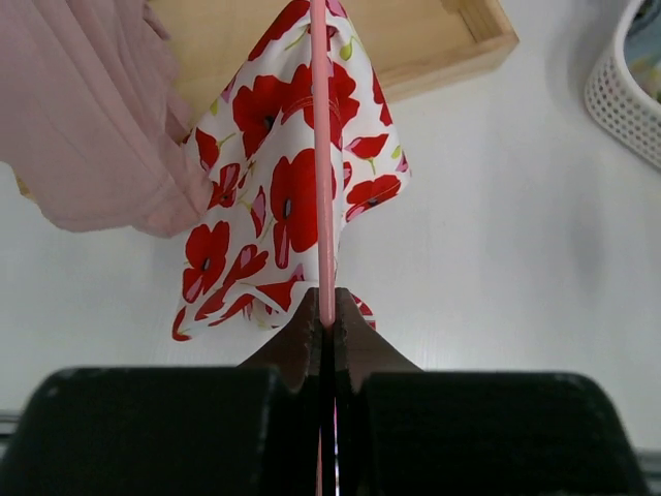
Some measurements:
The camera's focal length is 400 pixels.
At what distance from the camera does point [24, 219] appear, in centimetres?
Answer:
About 40.8cm from the camera.
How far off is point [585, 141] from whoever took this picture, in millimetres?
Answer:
527mm, roughly.
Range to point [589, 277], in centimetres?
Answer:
Point [589, 277] sits about 47.9cm away.
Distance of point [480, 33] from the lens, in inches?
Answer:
It's roughly 20.3in from the lens.
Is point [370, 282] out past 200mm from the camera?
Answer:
yes
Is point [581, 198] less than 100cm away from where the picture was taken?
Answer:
yes
